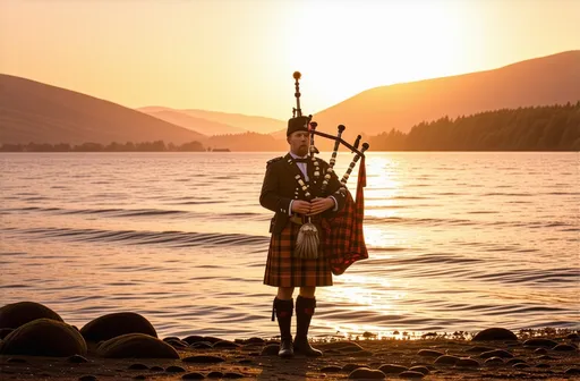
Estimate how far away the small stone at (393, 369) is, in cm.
956.2
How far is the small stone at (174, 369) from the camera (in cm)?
932.0
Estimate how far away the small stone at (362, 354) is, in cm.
1102.3
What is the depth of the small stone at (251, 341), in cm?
1206.2
